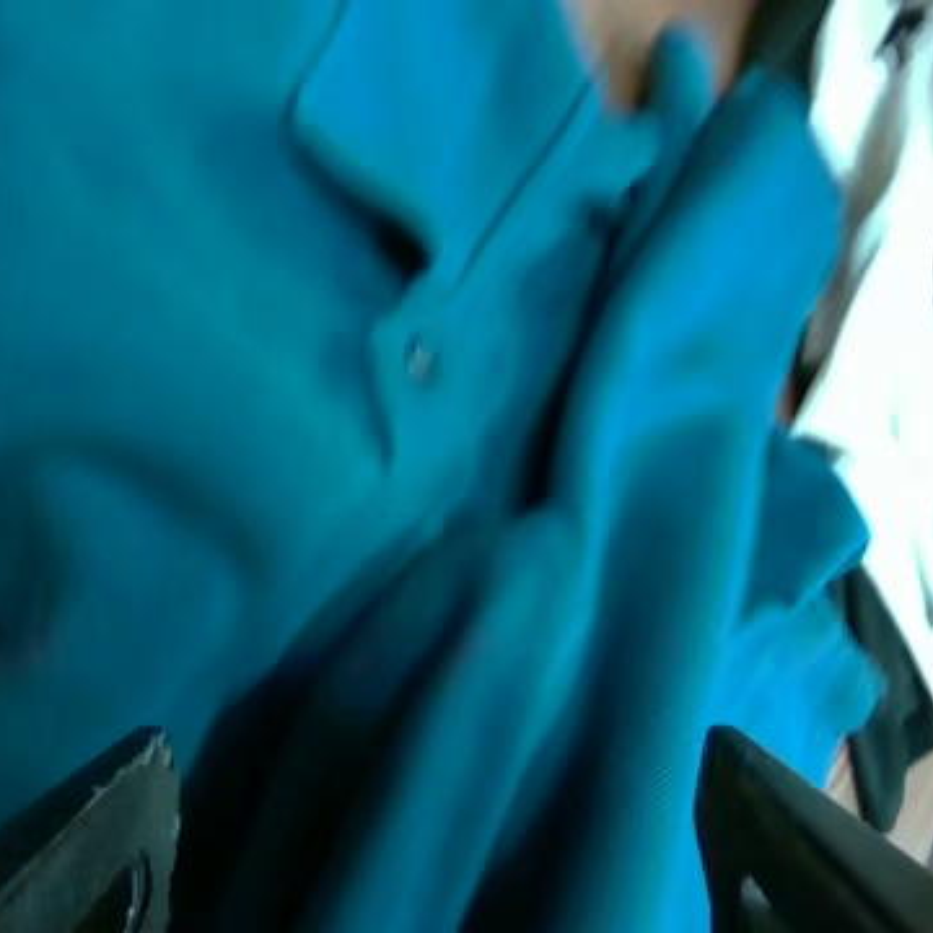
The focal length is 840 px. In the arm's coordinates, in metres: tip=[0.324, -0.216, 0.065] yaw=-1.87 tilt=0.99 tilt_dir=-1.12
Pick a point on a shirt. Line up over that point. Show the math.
Shirt: pixel (260, 390)
Spot straight below the gripper: (166, 714)
Offset right in the image ~ 0.014 m
Offset up in the image ~ 0.054 m
Image right, in the arm's axes = (cos(yaw), sin(yaw)) = (cos(-1.87), sin(-1.87)) = (-0.295, -0.956)
Image up, in the arm's axes = (-sin(yaw), cos(yaw)) = (0.956, -0.295)
Move = offset right * image right + offset up * image up = 0.014 * (-0.295, -0.956) + 0.054 * (0.956, -0.295) = (0.047, -0.029) m
Target = tip + move = (0.324, -0.216) + (0.047, -0.029) = (0.371, -0.245) m
Length of the move = sqrt(0.047**2 + (-0.029)**2) = 0.055 m
Lined up before moving (within 0.02 m)? 0.055 >= 0.02, so no
